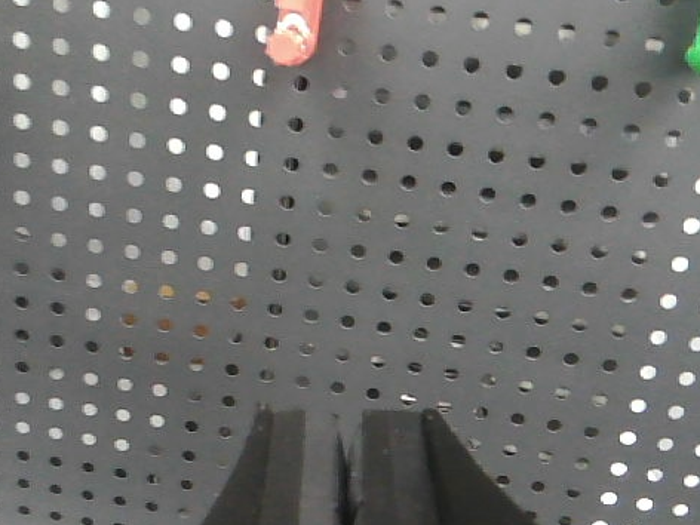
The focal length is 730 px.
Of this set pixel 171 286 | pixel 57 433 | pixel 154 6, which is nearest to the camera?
pixel 154 6

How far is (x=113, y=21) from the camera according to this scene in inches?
11.24

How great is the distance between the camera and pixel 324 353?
1.064ft

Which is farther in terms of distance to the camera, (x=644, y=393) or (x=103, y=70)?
(x=644, y=393)

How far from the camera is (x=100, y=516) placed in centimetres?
36.4

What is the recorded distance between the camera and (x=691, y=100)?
280 mm

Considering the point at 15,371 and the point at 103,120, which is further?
the point at 15,371

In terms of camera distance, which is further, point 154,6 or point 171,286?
point 171,286

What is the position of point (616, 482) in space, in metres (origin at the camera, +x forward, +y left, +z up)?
(0.335, -0.120, -0.100)

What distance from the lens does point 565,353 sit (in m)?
0.32

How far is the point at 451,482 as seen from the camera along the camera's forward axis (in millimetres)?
90

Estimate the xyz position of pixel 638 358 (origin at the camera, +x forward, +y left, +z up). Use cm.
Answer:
(31.5, -12.3, -4.1)

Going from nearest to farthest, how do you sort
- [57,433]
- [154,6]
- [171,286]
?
[154,6] < [171,286] < [57,433]

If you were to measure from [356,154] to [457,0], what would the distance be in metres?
0.07

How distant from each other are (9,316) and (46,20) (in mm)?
130

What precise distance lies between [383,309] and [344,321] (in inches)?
0.75

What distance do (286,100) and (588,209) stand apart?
127mm

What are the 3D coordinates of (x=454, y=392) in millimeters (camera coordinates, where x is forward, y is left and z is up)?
(325, -46, -58)

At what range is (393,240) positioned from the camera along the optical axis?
30.6 centimetres

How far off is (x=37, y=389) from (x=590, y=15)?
285 mm

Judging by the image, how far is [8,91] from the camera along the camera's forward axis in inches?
11.74

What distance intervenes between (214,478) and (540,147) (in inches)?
8.35

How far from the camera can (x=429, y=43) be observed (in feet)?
0.92
